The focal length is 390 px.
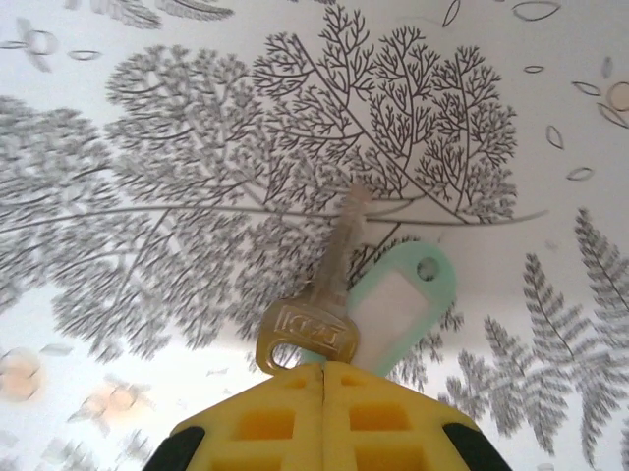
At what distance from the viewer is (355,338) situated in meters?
0.104

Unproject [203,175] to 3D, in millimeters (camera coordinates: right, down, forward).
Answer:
(-30, -16, 101)

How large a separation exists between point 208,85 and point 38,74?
43 millimetres

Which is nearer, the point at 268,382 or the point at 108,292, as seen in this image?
the point at 268,382

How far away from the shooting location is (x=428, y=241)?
0.104 metres

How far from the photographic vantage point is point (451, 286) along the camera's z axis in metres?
0.106

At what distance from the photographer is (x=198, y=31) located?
9.5 cm

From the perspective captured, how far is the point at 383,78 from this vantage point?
0.098 metres

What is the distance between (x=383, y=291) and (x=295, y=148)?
4.5cm

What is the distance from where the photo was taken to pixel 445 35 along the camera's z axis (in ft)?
0.315

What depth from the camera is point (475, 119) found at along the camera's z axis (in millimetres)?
99

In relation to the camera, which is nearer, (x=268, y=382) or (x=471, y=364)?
(x=268, y=382)

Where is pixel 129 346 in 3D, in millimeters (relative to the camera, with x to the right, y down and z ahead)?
(-53, 32, 108)

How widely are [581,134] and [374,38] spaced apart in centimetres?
6.0

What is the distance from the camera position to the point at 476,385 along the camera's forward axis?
0.362ft

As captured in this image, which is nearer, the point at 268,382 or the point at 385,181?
the point at 268,382

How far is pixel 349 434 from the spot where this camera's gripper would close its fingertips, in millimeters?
33

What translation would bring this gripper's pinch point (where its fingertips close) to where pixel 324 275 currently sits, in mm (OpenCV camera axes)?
(1, -25, 11)

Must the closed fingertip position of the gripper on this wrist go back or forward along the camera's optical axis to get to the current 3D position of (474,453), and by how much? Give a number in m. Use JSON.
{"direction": "back", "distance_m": 0.038}

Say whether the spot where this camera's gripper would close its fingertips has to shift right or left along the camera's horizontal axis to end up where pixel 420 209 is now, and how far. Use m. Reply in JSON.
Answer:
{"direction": "right", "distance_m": 0.026}

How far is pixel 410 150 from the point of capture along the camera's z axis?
0.100 m

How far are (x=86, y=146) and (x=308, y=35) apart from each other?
0.064m

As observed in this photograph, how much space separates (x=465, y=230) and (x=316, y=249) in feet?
0.133

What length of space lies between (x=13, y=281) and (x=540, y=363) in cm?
15.0

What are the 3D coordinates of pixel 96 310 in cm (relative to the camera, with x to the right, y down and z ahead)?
(-6.2, 2.1, 10.6)
